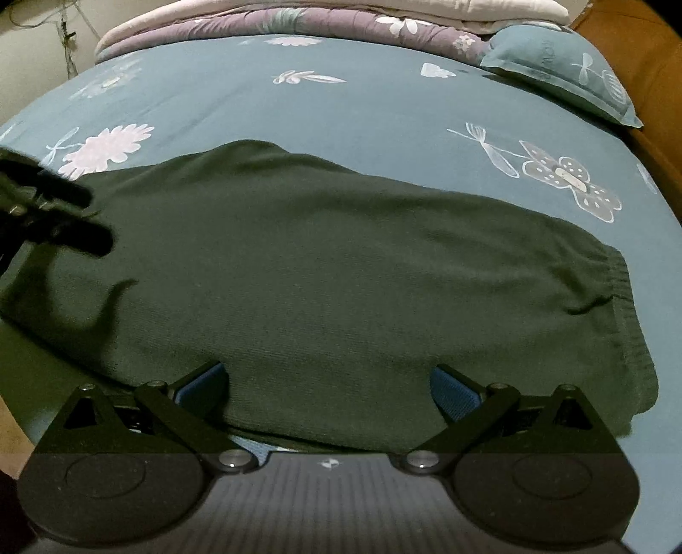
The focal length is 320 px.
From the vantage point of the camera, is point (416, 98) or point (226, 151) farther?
point (416, 98)

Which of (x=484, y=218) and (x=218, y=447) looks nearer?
(x=218, y=447)

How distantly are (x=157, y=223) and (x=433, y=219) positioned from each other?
18.9cm

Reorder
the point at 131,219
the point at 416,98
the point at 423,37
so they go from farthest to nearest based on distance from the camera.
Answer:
the point at 423,37 > the point at 416,98 > the point at 131,219

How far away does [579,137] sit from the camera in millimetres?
399

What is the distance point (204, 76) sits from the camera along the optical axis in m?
0.45

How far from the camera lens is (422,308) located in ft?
0.54

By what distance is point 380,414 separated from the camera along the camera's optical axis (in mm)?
135

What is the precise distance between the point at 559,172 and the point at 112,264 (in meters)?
0.46

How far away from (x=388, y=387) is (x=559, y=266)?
0.14 meters

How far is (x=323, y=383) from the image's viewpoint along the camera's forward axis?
5.63 inches

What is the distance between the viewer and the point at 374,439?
0.13m

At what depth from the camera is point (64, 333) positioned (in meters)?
0.14

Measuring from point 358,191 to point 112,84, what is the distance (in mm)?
765

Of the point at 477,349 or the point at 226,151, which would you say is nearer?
the point at 477,349

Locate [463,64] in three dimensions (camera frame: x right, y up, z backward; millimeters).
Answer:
(329, 573, -593)

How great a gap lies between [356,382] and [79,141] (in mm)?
499

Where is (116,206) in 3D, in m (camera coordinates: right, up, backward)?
(-0.174, 0.070, -0.206)

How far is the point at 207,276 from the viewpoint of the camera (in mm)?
174

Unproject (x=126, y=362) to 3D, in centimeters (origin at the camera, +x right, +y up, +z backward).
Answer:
(-11.0, -3.7, -14.1)

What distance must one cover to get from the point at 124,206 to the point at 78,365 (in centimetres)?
12.9

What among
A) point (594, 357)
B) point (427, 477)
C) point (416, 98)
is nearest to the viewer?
point (427, 477)

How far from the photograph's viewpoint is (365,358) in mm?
149
